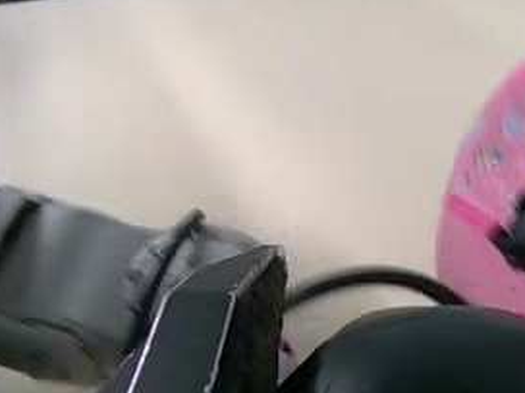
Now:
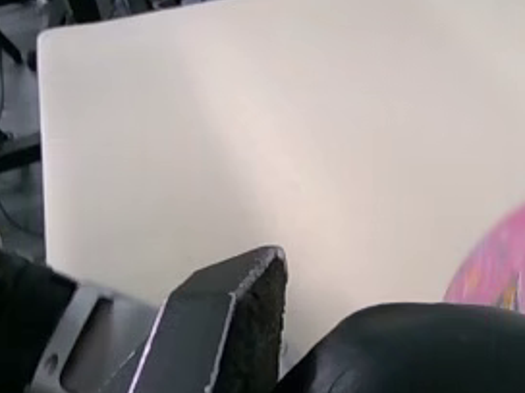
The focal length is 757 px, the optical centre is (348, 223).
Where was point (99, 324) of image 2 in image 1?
[25, 232]
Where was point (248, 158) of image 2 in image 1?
[210, 110]
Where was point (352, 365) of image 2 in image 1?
on the gripper
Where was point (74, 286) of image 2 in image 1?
out of view
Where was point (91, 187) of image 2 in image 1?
[34, 149]
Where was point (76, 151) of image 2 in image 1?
[17, 116]
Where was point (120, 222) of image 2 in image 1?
[68, 180]
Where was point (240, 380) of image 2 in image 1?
on the gripper
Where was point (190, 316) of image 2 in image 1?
on the gripper
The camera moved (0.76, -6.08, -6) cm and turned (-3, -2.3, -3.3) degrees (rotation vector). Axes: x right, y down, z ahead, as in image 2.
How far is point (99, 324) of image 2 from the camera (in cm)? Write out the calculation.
In image 1: (25, 232)
Lens distortion: small
With the camera's turn undone = (25, 232) rotated by (3, 2.3, 3.3) degrees = (61, 175)
Shift in y = 175 − 324 = -149 px
Pixels from centre = 175 − 223 = -48 px
Depth = (focal length × move down − pixels from centre × move ahead) ÷ shift = (757 × (-6.08) − (-48) × (-6)) ÷ (-149) = (-4602.56 − 288) ÷ (-149) = -4890.56 ÷ (-149) = 32.8 cm
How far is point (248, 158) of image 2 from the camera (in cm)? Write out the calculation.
In image 1: (210, 110)
Lens distortion: small
With the camera's turn undone = (210, 110) rotated by (3, 2.3, 3.3) degrees = (248, 63)
Shift in y = 63 − 158 = -95 px
Pixels from centre = 63 − 223 = -160 px
Depth = (focal length × move down − pixels from centre × move ahead) ÷ shift = (757 × (-6.08) − (-160) × (-6)) ÷ (-95) = (-4602.56 − 960) ÷ (-95) = -5562.56 ÷ (-95) = 58.6 cm
